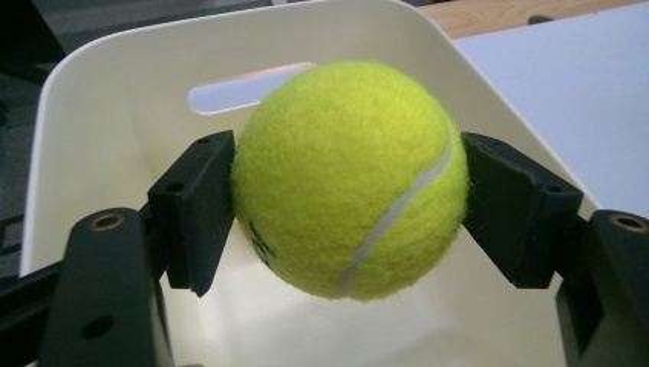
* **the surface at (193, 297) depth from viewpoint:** 229 mm.
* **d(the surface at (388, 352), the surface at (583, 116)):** 327 mm.
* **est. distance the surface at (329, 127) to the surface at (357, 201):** 19 mm.
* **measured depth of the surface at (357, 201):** 79 mm.
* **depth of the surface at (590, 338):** 66 mm.
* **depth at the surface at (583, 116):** 354 mm.
